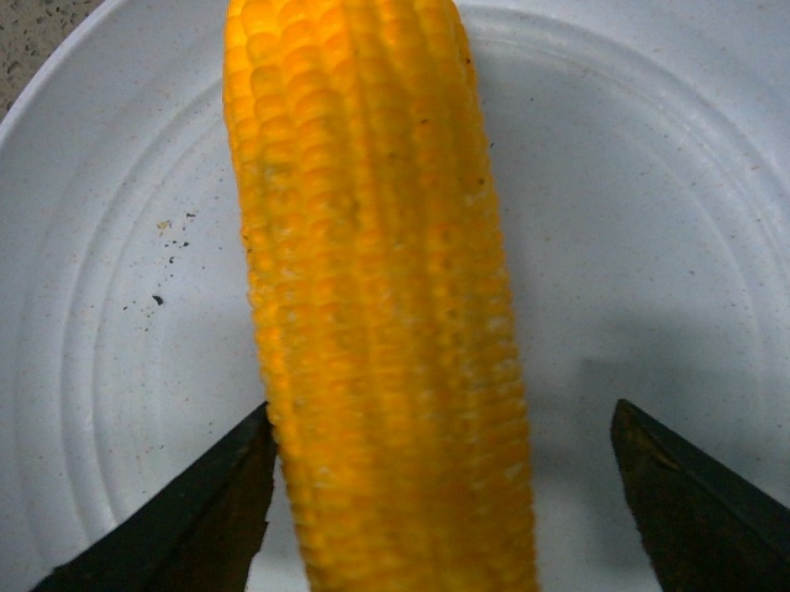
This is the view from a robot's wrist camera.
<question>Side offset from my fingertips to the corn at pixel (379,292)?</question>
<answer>Close to 0.010 m to the left.</answer>
